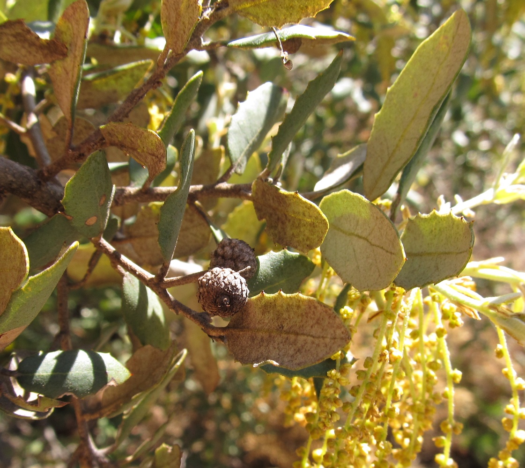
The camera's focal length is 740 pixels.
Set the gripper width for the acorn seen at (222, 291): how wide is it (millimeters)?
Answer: 12 millimeters
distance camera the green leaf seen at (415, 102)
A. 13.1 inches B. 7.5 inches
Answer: B
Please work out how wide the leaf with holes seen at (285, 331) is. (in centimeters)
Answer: 1.7 centimeters
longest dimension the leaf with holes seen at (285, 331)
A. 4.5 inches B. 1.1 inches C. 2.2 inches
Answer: B
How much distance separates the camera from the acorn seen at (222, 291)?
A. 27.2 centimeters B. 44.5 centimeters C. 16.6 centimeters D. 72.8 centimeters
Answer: C
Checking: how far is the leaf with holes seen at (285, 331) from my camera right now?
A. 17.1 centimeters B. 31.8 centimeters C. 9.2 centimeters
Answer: A
